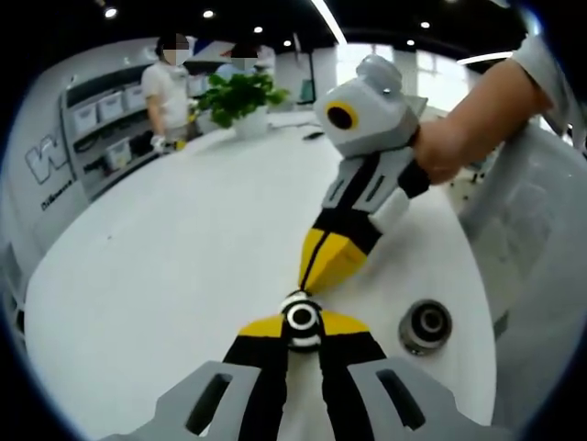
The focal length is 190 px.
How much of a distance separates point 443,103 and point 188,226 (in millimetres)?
5368

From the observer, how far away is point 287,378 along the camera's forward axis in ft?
0.331

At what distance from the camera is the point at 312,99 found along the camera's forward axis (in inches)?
66.17

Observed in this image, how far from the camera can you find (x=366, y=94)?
0.112 meters

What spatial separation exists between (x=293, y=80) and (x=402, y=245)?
15.528ft

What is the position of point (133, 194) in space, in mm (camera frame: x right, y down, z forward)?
(-508, -95, 431)

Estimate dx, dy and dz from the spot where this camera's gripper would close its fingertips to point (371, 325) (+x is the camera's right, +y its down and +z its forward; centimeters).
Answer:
(5.1, 1.7, 1.1)

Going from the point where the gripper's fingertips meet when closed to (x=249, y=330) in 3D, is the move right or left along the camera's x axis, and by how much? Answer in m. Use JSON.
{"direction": "left", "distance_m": 0.028}

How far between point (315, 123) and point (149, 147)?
6.641 ft

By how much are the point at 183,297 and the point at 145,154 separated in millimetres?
2297

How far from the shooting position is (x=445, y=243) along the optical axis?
0.594 ft

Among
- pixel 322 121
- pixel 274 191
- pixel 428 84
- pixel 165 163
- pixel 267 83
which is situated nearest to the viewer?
pixel 322 121

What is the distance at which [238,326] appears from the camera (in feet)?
0.445

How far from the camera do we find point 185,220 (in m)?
0.269

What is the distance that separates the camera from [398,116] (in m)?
0.114

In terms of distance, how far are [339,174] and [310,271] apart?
10.0 centimetres

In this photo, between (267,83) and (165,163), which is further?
(165,163)

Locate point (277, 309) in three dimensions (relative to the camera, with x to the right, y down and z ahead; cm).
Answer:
(-1.8, 6.8, 14.7)

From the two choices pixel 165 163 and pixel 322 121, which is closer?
pixel 322 121

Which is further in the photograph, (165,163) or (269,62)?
(269,62)

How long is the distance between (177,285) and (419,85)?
5280 millimetres

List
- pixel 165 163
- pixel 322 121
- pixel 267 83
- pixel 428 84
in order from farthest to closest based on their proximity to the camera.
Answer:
pixel 428 84
pixel 165 163
pixel 267 83
pixel 322 121

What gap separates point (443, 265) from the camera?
15.7cm

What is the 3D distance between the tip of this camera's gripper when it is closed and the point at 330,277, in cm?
3.3

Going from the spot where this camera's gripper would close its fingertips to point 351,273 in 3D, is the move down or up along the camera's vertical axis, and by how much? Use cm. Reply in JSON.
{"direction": "up", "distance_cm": 2.4}

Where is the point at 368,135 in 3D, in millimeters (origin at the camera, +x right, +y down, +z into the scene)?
(56, -72, 139)

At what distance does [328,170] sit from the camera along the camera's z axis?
1.183ft
